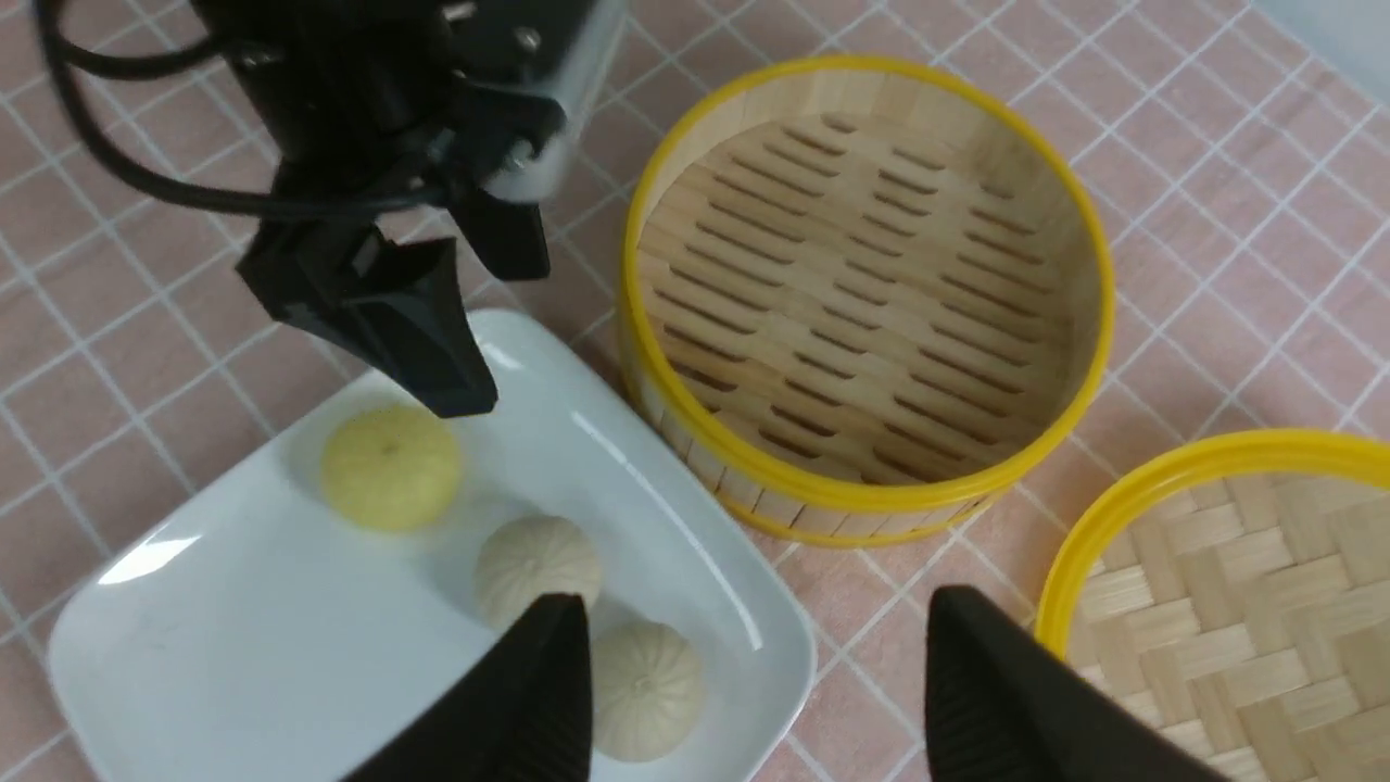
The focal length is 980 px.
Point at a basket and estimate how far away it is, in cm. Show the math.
Pixel: (866, 307)
Endpoints: (686, 115), (1025, 470)
Size in the image = √((1025 − 686)² + (470 − 115)²) = 491 px
Real size ≈ 22.2 cm
Distance from the camera = focal length × real size ÷ size in the image = 980 × 22.2 ÷ 491 = 44.3 cm
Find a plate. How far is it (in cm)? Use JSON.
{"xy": [267, 637], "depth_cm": 41.5}
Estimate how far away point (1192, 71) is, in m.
0.59
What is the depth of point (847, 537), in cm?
43.8
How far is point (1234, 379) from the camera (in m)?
0.51
